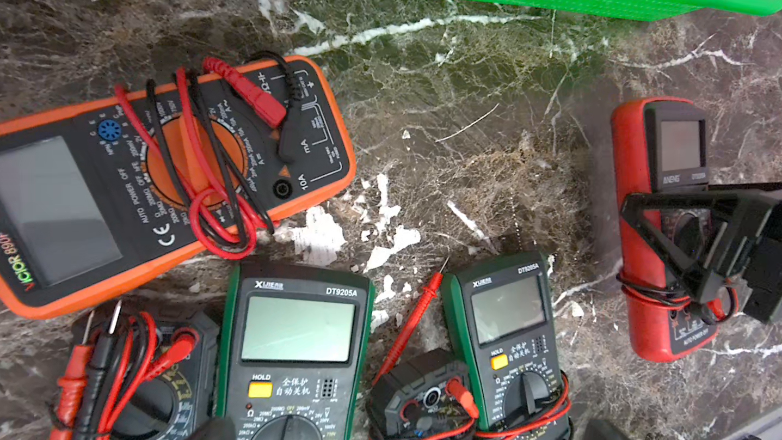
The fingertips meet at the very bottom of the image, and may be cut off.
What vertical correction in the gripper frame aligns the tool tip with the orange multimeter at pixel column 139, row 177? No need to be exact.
0.03 m up
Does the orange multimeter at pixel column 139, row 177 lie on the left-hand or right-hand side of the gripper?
left
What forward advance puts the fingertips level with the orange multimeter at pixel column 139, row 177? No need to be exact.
~0.10 m
